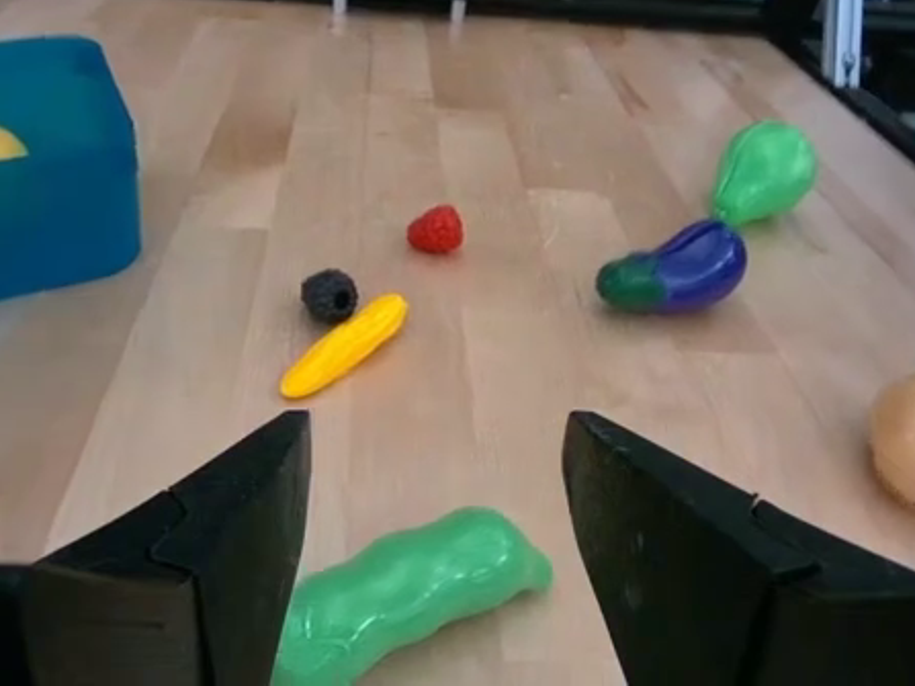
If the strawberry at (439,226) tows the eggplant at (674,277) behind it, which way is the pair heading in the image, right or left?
Left

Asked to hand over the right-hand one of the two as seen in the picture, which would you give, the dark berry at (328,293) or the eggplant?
The eggplant

